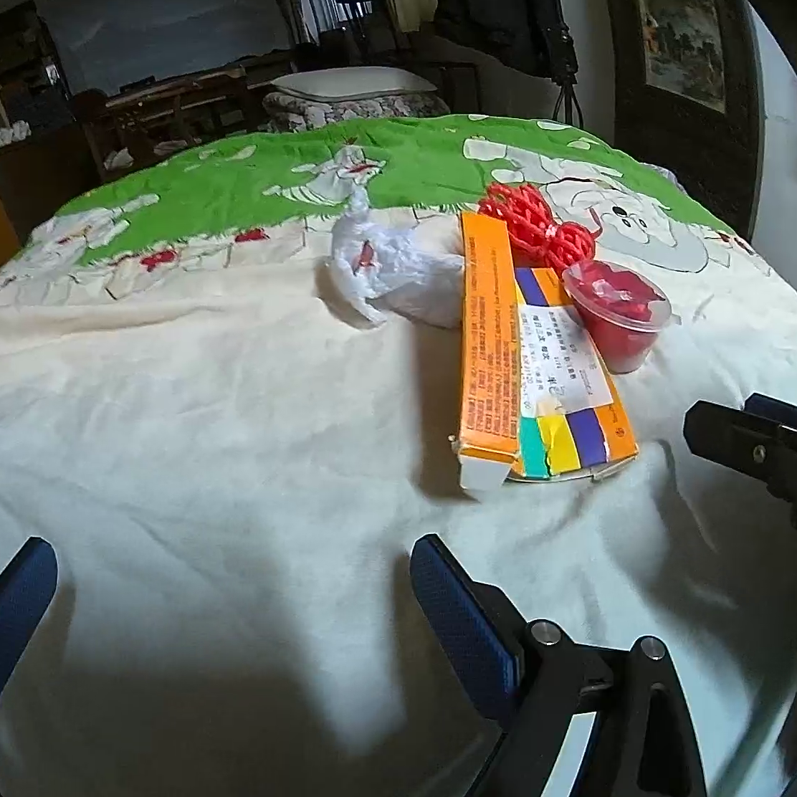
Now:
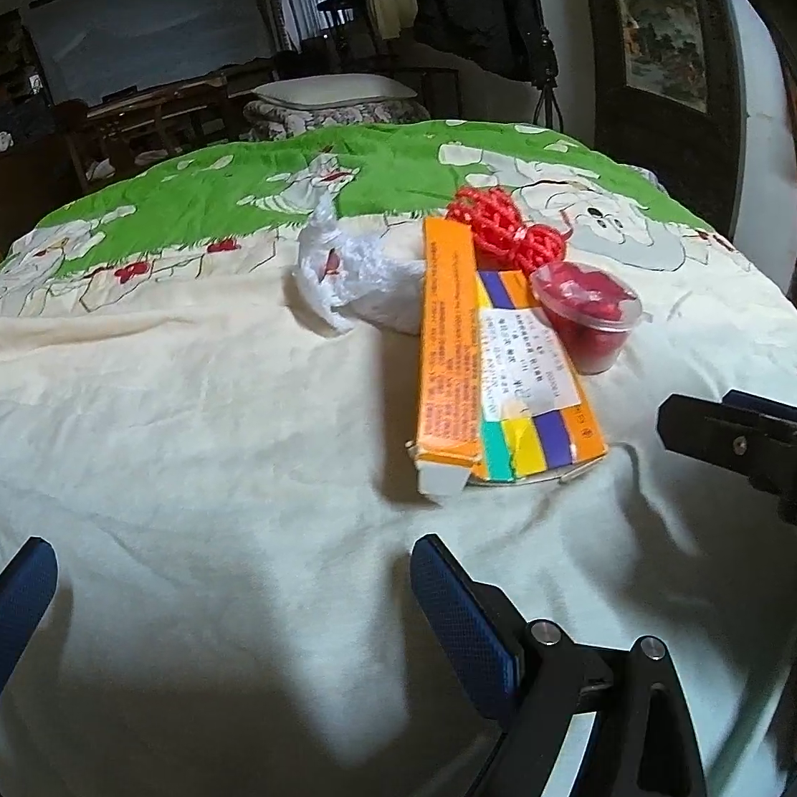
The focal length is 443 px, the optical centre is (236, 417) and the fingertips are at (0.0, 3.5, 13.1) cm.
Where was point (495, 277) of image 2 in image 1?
[529, 273]
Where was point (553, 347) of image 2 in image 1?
[586, 345]
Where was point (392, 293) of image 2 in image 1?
[427, 286]
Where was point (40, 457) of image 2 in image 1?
[68, 446]
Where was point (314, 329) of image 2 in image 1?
[348, 320]
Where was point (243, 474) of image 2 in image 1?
[280, 465]
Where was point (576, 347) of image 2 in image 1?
[608, 347]
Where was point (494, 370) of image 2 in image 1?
[529, 367]
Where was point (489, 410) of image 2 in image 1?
[525, 406]
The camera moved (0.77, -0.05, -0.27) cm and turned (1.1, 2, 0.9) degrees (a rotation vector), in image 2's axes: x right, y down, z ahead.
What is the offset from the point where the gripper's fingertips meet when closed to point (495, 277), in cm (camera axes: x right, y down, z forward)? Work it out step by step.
In image 1: (529, 273)
Lens distortion: too large to triangulate
Estimated depth ≈ 17.1 cm
Right of the camera ≈ 11.9 cm
Down from the camera ≈ -6.4 cm
From the fingertips = (right, down, depth) - fingertips = (11.9, -6.4, 17.1) - (0.0, 3.5, 13.1) = (11.9, -9.9, 4.0) cm
Between the fingers? no
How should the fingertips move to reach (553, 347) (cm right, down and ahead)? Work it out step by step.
In image 1: (586, 345)
Lens distortion: too large to triangulate
Estimated depth ≈ 14.1 cm
Right of the camera ≈ 12.6 cm
Down from the camera ≈ -2.8 cm
From the fingertips = (right, down, depth) - fingertips = (12.6, -2.8, 14.1) - (0.0, 3.5, 13.1) = (12.6, -6.3, 1.0) cm
Between the fingers? no
